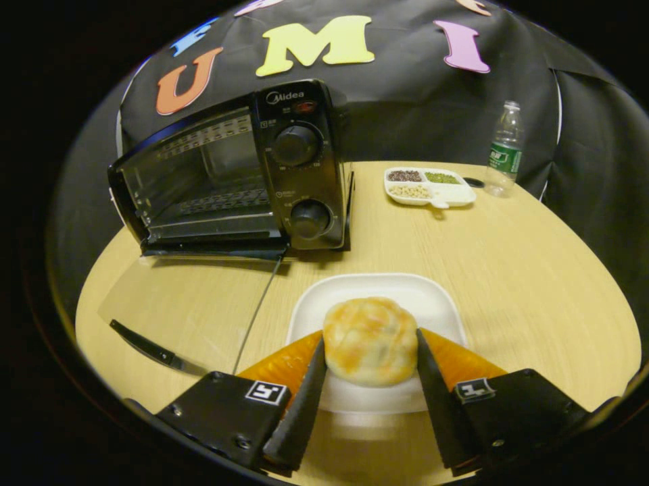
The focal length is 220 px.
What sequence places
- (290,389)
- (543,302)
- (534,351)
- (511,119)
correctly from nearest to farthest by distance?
1. (290,389)
2. (534,351)
3. (543,302)
4. (511,119)

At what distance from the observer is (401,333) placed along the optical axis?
122mm

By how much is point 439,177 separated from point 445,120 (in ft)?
0.955

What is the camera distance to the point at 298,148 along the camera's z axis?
16.0cm

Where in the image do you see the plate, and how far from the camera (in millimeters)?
[435,304], 176 millimeters

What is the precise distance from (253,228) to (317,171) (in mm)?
124

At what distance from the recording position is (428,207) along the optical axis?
1.046ft

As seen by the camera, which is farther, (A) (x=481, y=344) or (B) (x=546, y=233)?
(B) (x=546, y=233)

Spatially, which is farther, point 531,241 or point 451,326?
point 531,241

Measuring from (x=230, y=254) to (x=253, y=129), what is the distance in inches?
6.68

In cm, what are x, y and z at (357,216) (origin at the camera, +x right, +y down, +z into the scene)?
(5.1, -4.7, 32.6)

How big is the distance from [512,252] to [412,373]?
0.233 metres

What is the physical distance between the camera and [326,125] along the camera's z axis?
0.503 feet

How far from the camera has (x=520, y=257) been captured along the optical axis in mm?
194

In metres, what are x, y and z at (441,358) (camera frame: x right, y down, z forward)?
(0.061, 0.073, 0.090)

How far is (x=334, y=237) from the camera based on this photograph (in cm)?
23.4

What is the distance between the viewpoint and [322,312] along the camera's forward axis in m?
0.194

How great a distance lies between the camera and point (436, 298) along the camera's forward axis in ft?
0.587

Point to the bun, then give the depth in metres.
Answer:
(370,341), 0.116 metres
